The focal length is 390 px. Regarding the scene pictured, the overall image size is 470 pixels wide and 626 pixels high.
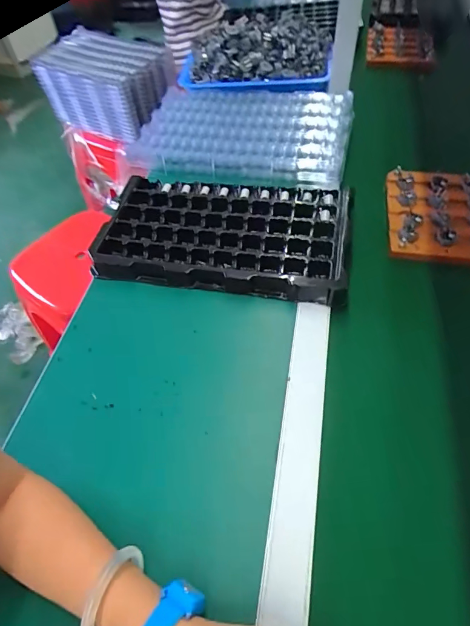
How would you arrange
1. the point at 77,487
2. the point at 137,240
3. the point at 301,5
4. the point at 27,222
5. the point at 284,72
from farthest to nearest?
1. the point at 27,222
2. the point at 301,5
3. the point at 284,72
4. the point at 137,240
5. the point at 77,487

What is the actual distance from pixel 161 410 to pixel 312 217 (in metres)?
0.338

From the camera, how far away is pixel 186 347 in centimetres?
48.6

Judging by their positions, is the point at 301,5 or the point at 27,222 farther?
the point at 27,222

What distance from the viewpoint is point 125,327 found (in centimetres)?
51.2

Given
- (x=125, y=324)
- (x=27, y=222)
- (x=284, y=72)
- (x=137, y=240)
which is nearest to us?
(x=125, y=324)

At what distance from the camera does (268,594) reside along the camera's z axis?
0.333 m

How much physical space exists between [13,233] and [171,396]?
1576 mm

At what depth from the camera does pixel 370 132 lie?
783 millimetres

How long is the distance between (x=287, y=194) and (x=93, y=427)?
0.426 m

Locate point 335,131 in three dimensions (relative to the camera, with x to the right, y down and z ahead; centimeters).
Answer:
(16.8, -30.4, 65.5)

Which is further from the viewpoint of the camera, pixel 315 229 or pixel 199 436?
pixel 315 229

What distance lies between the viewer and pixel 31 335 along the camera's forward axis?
134.7cm

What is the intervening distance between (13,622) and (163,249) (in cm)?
42.4

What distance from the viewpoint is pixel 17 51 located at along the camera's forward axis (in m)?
2.223

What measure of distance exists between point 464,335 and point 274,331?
34.0 centimetres

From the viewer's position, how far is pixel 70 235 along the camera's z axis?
1054 millimetres

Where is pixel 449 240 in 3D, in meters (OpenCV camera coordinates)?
(0.299, -0.102, 0.546)

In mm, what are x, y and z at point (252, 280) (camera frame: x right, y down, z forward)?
(23, -43, 510)

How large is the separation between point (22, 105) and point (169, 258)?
1.975 m

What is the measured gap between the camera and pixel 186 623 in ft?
0.938

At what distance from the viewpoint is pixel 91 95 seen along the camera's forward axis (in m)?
1.042

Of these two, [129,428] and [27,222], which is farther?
[27,222]
